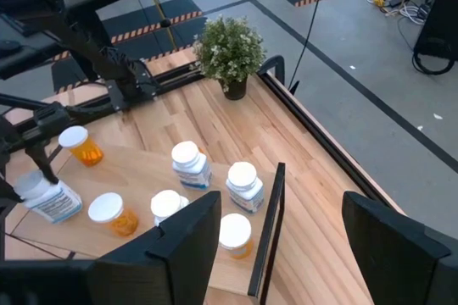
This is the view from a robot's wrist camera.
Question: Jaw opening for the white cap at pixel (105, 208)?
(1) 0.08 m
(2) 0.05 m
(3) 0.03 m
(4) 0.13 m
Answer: 2

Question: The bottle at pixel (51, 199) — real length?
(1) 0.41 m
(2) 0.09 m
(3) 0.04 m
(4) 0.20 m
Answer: 2

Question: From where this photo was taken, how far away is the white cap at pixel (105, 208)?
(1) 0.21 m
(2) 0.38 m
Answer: 2

